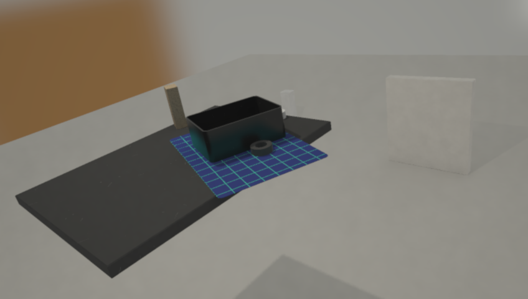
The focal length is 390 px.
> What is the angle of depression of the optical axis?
roughly 24 degrees
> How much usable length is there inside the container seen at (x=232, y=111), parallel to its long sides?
roughly 0.218 m
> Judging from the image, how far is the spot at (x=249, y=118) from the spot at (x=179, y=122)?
roughly 0.359 m
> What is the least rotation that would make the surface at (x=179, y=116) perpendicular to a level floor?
roughly 0 degrees
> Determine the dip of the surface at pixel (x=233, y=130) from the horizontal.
roughly 90 degrees
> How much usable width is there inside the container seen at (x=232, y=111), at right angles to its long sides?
roughly 0.160 m
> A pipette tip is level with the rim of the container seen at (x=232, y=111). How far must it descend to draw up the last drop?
roughly 0.082 m
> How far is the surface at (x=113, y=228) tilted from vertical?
roughly 90 degrees
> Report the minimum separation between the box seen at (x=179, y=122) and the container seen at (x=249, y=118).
roughly 0.167 m
